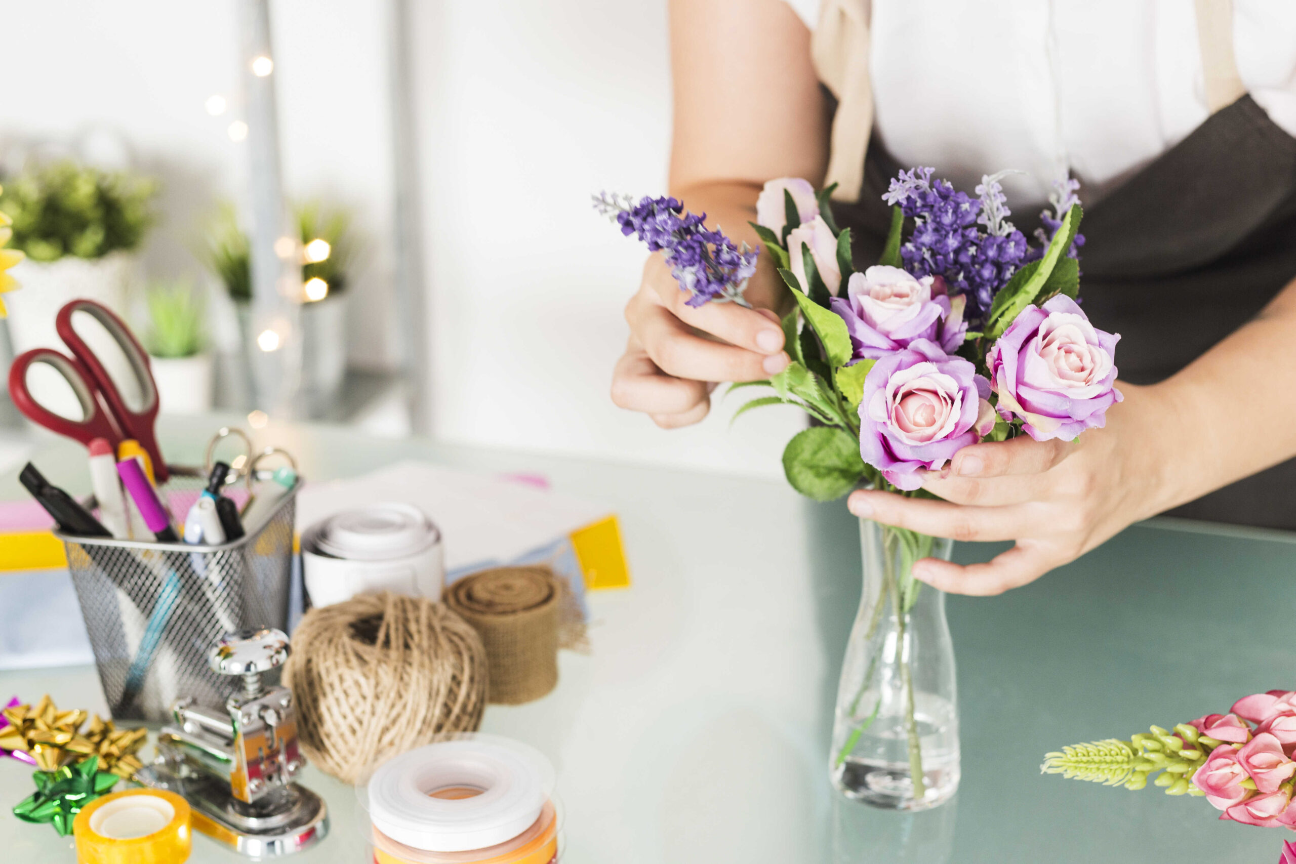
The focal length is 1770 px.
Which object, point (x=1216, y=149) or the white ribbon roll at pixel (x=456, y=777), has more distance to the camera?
point (x=1216, y=149)
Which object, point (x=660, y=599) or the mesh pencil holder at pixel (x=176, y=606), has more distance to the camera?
point (x=660, y=599)
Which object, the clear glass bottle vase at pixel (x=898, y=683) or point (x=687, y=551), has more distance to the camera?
point (x=687, y=551)
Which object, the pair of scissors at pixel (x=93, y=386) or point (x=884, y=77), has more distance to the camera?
point (x=884, y=77)
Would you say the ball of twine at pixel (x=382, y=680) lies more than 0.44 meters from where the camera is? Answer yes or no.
yes
